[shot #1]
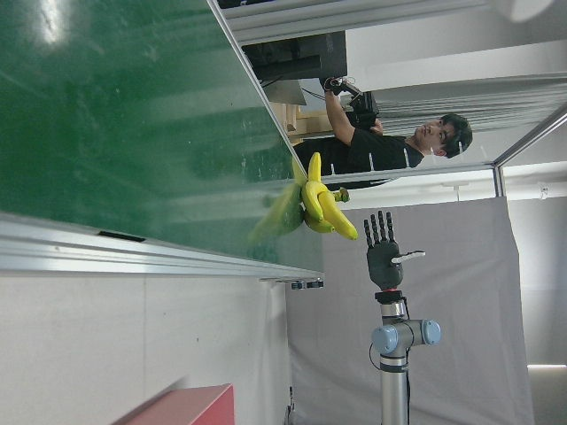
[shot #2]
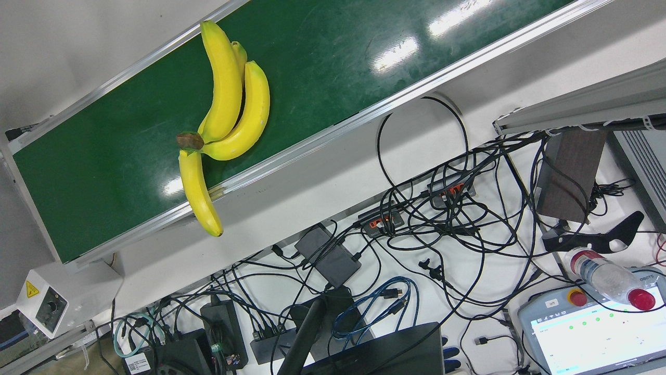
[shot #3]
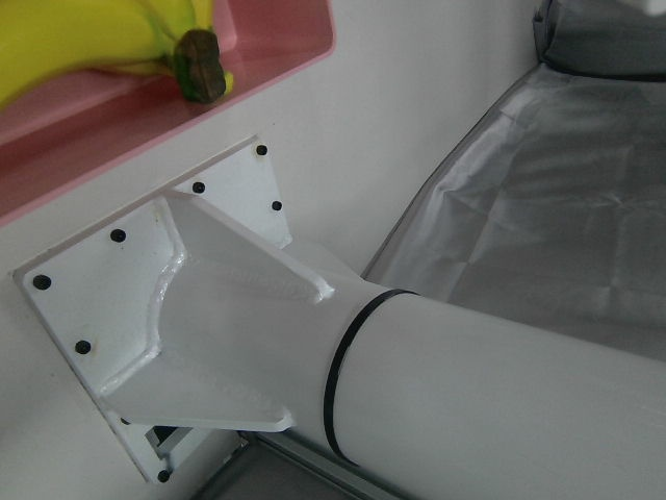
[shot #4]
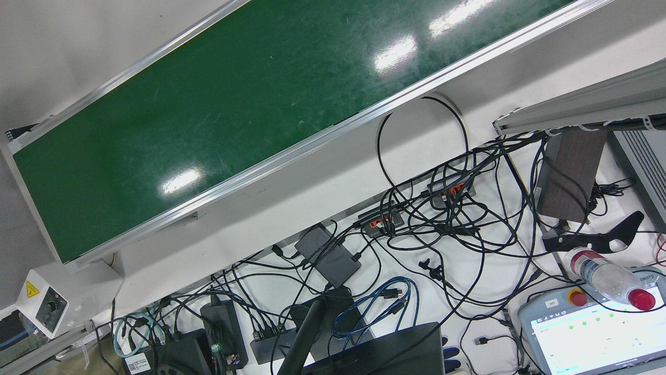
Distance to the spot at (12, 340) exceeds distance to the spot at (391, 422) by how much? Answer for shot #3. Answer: around 2.1 in
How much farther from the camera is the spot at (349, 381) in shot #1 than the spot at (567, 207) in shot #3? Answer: 36.6 in
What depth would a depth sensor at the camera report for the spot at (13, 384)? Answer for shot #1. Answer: around 15.4 in
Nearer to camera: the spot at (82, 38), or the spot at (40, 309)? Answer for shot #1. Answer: the spot at (82, 38)
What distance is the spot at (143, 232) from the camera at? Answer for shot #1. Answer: around 9.8 in
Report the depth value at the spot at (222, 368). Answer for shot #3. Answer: around 14.4 in
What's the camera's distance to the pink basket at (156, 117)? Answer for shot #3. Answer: around 12.0 in
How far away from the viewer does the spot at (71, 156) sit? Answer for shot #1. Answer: around 7.5 in
